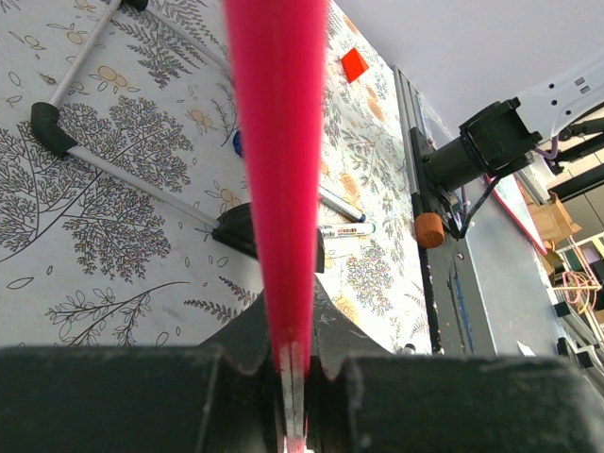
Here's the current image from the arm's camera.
Camera distance of the point at <429, 45>? In mm, please.
=> The point at <429, 45> sits about 769 millimeters away.
Let me know the depth of the point at <350, 54>. In mm, please.
=> It's roughly 551 millimeters from the lens.
What's the camera depth reading for the point at <278, 41>? In mm, please.
=> Approximately 38 millimeters.
Estimate depth: the point at <508, 92>. In mm, please.
=> About 823 millimeters from the camera.
